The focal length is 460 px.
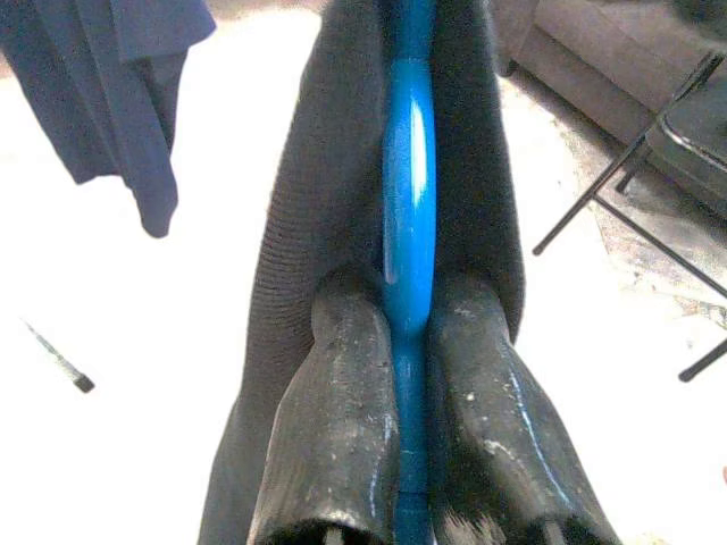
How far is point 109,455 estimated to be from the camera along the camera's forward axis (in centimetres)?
73.0

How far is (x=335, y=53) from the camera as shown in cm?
8.0

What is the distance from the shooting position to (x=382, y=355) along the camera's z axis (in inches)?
2.68

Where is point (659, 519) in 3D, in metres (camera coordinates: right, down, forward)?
(0.541, 0.442, 0.821)

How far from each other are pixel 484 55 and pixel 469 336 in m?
0.052

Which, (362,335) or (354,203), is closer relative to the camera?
(362,335)

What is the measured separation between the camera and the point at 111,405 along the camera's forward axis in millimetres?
772

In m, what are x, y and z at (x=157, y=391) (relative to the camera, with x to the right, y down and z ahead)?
(-0.361, 0.203, 0.798)

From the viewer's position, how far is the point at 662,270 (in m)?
1.142

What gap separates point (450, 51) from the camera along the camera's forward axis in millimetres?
85

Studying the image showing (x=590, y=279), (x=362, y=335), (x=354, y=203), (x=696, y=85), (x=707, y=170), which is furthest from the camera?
(x=590, y=279)

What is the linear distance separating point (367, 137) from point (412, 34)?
20mm

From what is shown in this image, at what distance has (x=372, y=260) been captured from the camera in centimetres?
10.5

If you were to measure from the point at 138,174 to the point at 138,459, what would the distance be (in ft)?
1.487

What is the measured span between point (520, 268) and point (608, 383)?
3.303 ft

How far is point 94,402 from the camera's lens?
771 millimetres

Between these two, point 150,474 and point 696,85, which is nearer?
point 150,474

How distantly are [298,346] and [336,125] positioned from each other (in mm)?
48

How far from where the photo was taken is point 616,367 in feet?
3.197

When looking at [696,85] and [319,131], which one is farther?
[696,85]

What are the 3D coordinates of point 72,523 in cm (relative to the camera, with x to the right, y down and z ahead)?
(-43.0, 36.8, 67.3)

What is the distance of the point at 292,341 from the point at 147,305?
0.877 m

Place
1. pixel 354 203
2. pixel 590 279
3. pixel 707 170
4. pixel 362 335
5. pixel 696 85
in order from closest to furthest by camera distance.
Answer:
pixel 362 335, pixel 354 203, pixel 707 170, pixel 696 85, pixel 590 279
